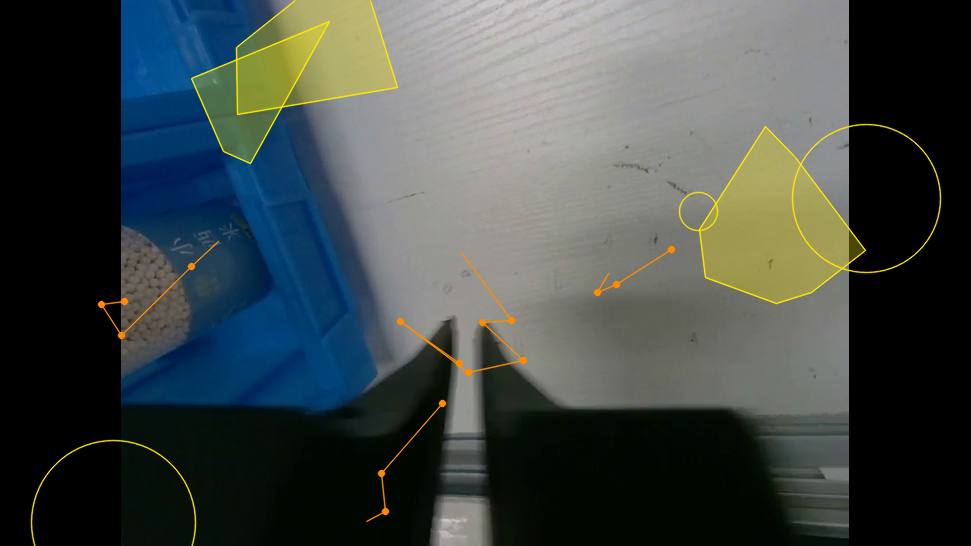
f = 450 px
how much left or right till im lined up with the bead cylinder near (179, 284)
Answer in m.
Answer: 0.121m left.
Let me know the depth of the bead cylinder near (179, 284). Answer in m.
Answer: 0.183m.
